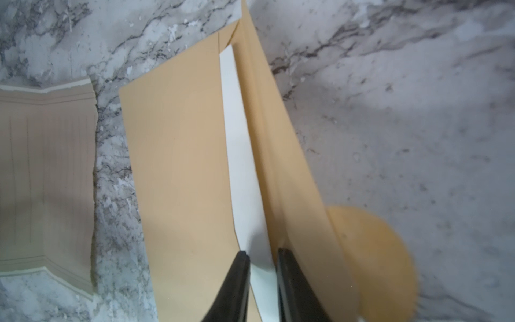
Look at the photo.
Looking at this frame, how far are the fingertips from the envelope near (172, 105)? I need it in inches. A rough figure will do.
Answer: 4in
